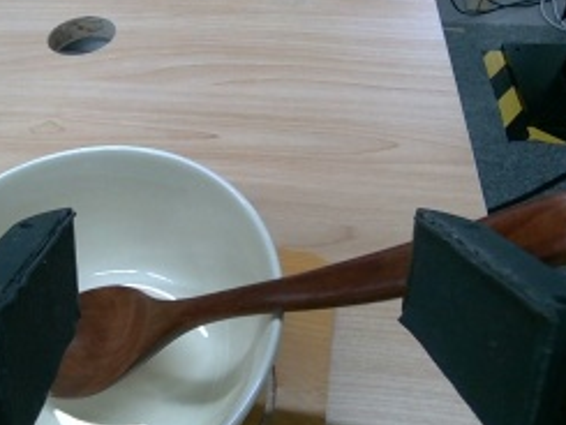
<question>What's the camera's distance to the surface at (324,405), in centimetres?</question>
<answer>19.2 cm</answer>
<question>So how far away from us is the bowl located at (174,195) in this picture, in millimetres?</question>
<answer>183 mm</answer>
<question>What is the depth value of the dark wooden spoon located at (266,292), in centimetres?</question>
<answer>14.2 cm</answer>
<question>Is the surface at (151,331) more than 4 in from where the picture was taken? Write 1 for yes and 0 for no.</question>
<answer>1</answer>
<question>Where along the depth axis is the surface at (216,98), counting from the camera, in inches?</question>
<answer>11.9 in</answer>
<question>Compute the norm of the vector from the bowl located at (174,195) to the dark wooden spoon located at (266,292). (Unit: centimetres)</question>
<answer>6.1 cm</answer>
